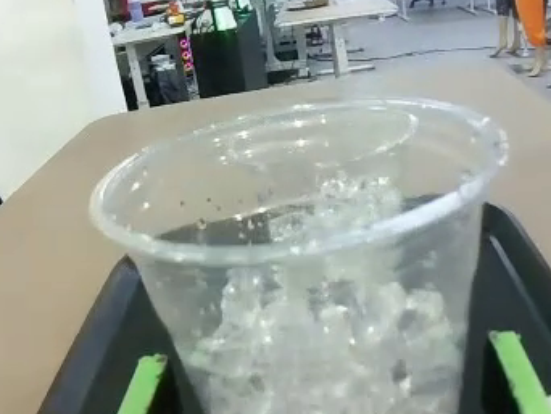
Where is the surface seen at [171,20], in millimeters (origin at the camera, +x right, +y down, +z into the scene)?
(-542, -967, 2914)

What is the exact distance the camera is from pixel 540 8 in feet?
11.839

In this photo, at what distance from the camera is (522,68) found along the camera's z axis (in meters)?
3.965

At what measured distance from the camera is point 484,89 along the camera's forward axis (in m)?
0.629

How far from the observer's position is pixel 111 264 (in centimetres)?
40.2

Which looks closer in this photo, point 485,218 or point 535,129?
point 485,218

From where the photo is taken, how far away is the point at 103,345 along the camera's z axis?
30.8 centimetres

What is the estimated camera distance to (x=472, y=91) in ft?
2.061

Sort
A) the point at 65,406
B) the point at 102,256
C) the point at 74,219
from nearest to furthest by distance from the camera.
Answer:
the point at 65,406 < the point at 102,256 < the point at 74,219

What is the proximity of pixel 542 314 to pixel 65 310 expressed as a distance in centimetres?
27.9

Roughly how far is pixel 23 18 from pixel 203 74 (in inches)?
57.11

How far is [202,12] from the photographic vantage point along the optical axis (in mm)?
2981

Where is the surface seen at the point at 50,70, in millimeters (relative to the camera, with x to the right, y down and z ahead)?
(-682, -408, 1658)

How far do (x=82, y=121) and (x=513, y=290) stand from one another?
5.373ft

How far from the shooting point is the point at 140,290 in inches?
14.06

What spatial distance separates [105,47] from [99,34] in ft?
0.210

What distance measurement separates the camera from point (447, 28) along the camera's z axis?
503.8cm

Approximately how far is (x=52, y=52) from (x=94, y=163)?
118.1 cm

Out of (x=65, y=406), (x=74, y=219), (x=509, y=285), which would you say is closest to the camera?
(x=65, y=406)

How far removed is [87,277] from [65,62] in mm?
1442

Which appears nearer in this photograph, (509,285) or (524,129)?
(509,285)

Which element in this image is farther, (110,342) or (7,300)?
(7,300)

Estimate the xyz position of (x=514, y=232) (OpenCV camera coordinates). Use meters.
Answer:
(0.139, 0.016, 0.324)
